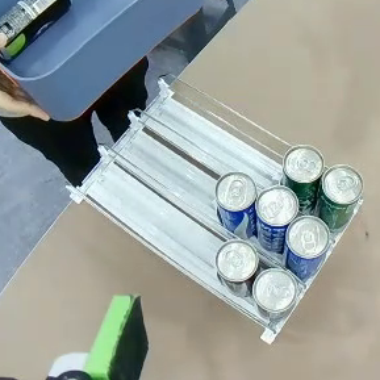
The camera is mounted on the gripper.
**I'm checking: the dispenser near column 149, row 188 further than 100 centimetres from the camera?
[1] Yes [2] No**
[2]

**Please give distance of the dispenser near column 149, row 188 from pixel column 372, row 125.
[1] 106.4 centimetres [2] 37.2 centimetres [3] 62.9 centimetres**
[2]

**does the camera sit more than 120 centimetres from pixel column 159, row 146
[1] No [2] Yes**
[1]

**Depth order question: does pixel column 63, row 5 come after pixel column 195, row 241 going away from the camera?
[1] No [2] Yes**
[1]

